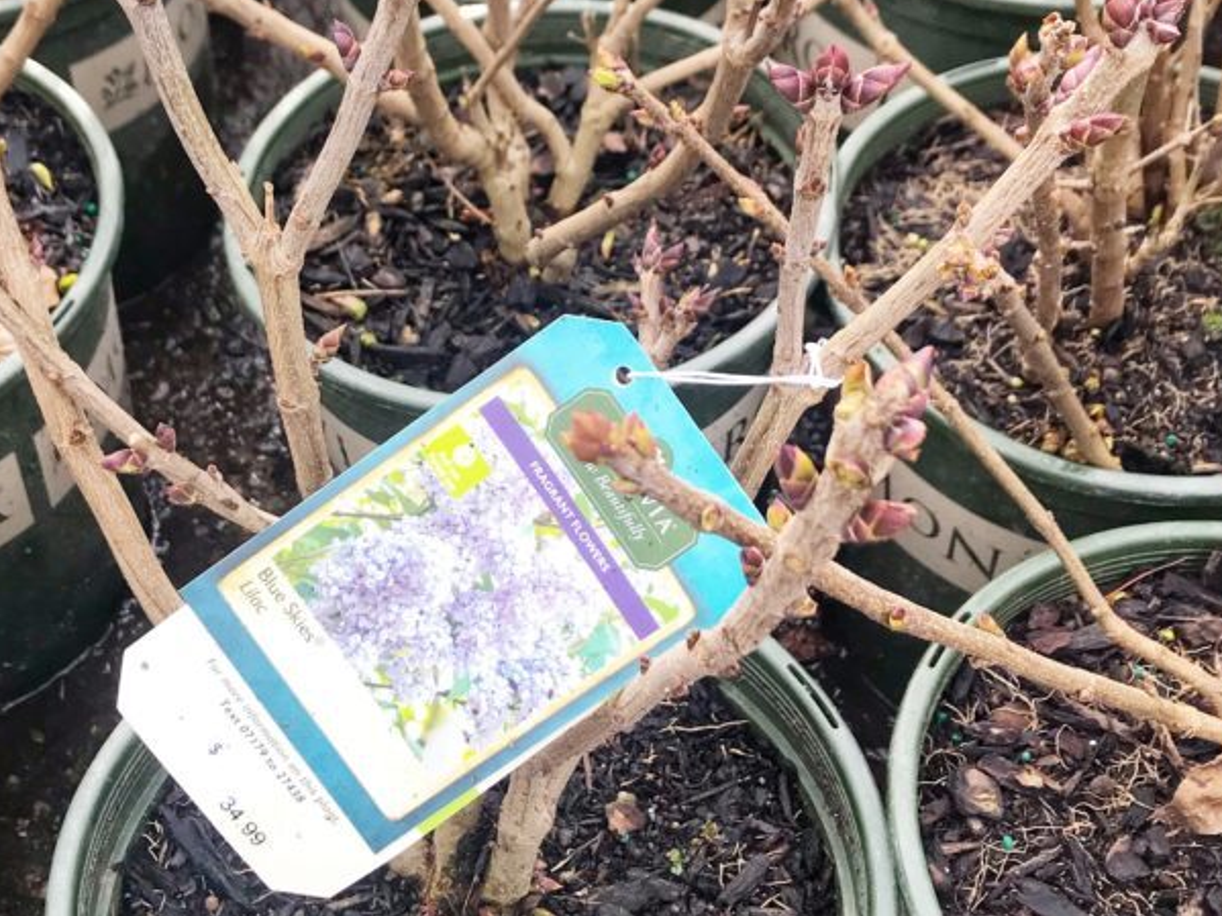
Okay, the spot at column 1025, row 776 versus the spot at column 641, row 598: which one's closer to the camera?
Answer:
spot at column 641, row 598
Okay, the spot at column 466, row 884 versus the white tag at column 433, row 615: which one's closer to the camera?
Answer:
white tag at column 433, row 615
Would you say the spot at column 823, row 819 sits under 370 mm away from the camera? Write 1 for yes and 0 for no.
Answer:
0
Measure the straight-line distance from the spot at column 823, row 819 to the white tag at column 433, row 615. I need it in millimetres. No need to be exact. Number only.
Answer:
197
